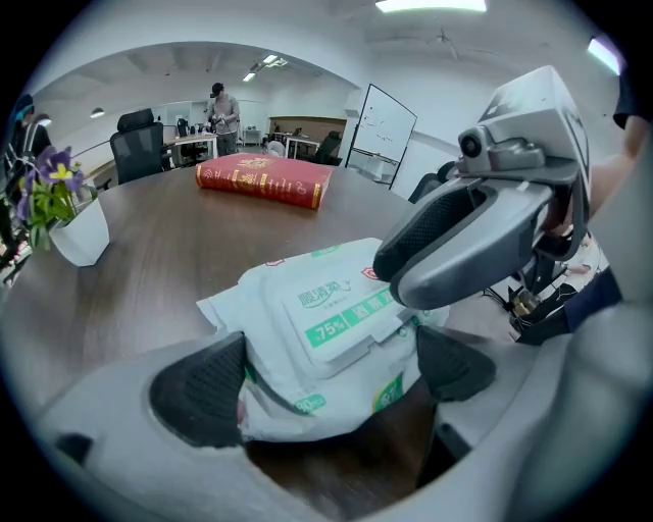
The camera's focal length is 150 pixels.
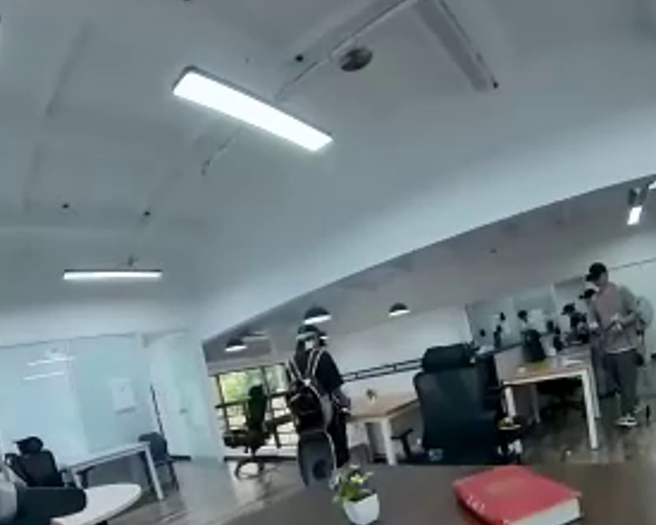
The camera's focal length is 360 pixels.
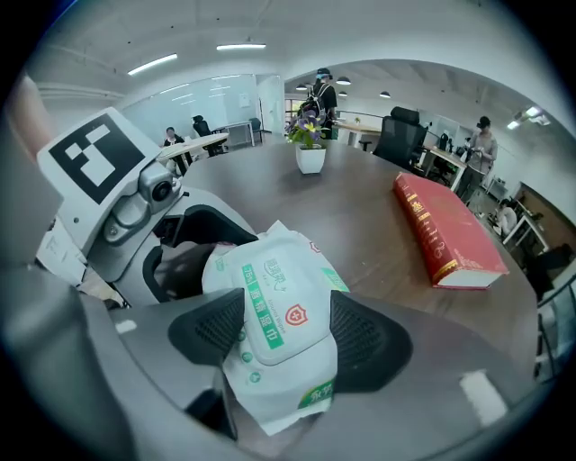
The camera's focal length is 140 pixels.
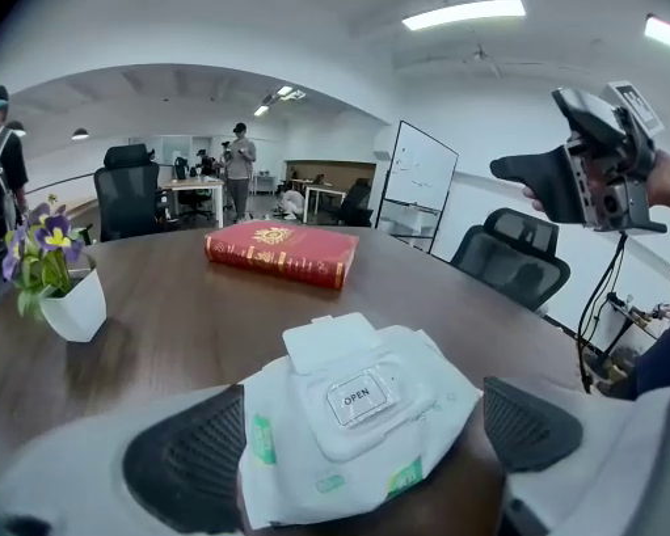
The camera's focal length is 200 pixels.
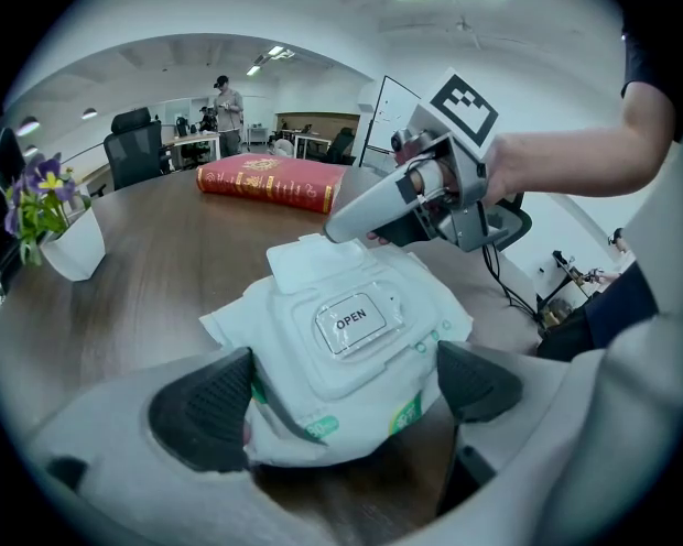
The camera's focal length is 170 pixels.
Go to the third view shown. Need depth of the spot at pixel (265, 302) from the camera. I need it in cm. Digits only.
10.5
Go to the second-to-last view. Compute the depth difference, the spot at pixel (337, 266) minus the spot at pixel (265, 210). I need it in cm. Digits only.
-434.9
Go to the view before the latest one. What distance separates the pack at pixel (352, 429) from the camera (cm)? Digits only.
10.5
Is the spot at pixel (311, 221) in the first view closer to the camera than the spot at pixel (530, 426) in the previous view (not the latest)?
no
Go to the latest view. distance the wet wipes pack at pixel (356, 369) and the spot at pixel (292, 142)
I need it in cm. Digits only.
457.7
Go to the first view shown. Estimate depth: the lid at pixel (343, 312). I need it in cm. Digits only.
9.8
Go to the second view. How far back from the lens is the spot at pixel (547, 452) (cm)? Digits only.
258.1
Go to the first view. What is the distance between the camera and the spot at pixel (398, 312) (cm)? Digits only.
10.4
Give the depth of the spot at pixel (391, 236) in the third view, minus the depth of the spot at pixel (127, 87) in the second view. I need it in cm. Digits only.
-277.0
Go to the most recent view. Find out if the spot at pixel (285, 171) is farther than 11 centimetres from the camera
yes
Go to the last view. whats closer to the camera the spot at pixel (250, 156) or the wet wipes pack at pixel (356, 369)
wet wipes pack at pixel (356, 369)
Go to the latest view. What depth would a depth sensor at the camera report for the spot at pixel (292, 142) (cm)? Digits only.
323.4
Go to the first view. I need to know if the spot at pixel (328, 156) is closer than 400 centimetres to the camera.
yes
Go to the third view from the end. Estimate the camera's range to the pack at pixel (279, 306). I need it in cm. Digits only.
10.1
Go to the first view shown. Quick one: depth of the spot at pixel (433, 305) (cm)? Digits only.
8.3
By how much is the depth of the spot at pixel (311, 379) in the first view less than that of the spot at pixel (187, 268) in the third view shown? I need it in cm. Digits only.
9.7
